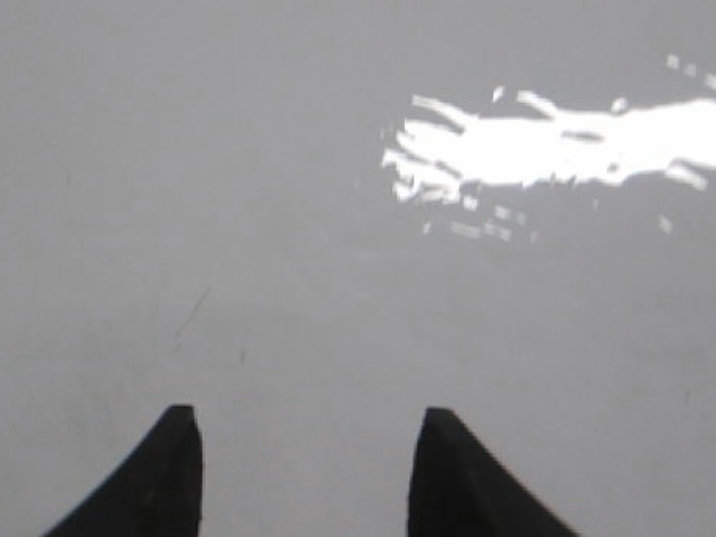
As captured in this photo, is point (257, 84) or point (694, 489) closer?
point (694, 489)

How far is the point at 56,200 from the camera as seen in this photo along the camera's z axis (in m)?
0.243

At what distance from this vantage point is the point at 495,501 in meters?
0.088

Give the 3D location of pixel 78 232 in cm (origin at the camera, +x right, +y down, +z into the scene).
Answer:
(-8.9, -1.1, 24.1)

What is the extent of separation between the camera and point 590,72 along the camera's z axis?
25.2cm

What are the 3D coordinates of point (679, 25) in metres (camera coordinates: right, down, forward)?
(0.104, -0.079, 0.256)

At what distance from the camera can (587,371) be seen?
22.9cm

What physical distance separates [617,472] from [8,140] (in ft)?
0.701

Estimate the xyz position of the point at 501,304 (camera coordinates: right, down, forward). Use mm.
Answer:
(43, 11, 234)

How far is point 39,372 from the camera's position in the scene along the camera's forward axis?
0.755 feet

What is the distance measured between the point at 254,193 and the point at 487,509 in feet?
0.563

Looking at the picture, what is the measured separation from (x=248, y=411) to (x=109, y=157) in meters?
0.095

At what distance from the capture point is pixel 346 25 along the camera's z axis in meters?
0.258

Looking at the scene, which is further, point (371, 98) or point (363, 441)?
point (371, 98)

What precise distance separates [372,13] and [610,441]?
0.505 feet

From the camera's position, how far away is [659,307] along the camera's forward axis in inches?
9.17

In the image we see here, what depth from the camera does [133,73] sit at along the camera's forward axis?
254 mm

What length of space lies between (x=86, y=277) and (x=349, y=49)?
0.114 m

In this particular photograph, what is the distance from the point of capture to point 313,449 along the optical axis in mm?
224

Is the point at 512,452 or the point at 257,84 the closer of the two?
the point at 512,452

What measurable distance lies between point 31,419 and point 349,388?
0.096 meters
